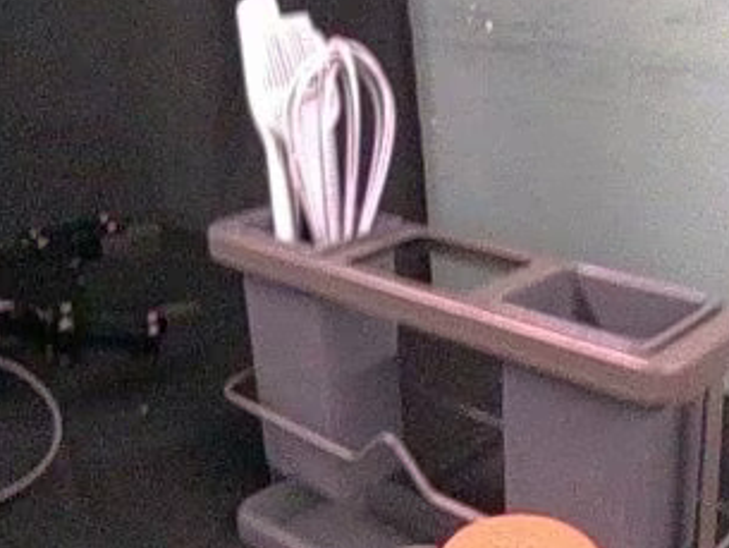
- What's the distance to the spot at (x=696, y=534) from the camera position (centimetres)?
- 31.3 centimetres
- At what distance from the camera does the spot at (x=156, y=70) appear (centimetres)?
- 98.2 centimetres
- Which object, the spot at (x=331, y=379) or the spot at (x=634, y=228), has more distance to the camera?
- the spot at (x=634, y=228)
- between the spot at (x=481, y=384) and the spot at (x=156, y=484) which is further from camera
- the spot at (x=481, y=384)
